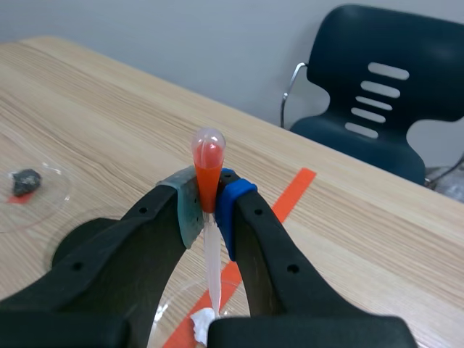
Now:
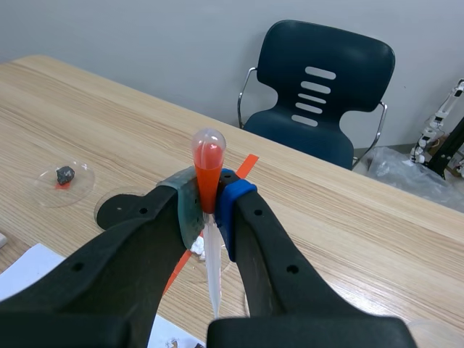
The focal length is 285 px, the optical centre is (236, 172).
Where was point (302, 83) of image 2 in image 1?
[363, 84]
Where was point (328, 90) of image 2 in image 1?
[396, 94]
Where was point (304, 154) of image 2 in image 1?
[386, 173]
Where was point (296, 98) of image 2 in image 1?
[353, 102]
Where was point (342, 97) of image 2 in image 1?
[415, 102]
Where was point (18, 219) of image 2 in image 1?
out of view
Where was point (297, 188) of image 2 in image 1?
[381, 229]
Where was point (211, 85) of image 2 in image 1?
[250, 84]
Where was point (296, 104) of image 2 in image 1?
[352, 110]
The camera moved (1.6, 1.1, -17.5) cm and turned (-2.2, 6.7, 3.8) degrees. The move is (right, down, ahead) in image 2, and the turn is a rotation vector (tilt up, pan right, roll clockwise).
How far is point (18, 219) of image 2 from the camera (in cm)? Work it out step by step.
Same point in image 1: out of view, so can't triangulate
Estimated depth ≈ 39.3 cm
